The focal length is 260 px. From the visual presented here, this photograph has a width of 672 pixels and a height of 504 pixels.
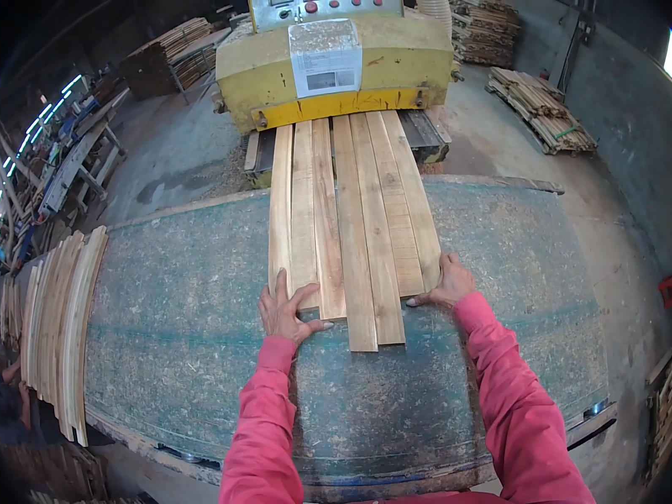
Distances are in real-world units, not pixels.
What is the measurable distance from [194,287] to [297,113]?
2.043ft

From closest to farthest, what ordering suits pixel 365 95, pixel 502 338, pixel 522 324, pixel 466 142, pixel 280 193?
pixel 502 338, pixel 522 324, pixel 280 193, pixel 365 95, pixel 466 142

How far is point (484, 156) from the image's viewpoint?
1.789m

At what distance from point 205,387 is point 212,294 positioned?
0.221m

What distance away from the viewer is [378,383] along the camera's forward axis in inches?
17.63

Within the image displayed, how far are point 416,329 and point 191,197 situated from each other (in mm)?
2012

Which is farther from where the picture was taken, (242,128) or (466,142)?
(466,142)

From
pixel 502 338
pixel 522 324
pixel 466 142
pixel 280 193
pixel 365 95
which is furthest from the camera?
pixel 466 142

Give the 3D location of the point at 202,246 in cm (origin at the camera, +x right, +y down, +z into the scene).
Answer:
(-36.0, -1.9, 63.0)

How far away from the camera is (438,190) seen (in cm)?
64.5

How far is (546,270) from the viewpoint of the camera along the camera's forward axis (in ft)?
1.681

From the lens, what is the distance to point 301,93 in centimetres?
70.8

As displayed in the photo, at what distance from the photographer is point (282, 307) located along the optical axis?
473 mm

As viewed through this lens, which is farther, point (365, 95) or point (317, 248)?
point (365, 95)

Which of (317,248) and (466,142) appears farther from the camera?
(466,142)

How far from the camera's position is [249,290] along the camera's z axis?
0.563 metres

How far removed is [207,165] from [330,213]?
2.014m

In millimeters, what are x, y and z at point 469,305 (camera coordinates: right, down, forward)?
(233, 92, 400)

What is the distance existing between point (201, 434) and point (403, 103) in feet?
3.704

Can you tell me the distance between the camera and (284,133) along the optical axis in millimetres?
787

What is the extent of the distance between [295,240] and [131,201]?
8.947 ft

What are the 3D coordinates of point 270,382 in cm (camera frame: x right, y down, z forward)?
(-10.7, 20.7, 36.6)

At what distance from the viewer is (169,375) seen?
0.475 metres
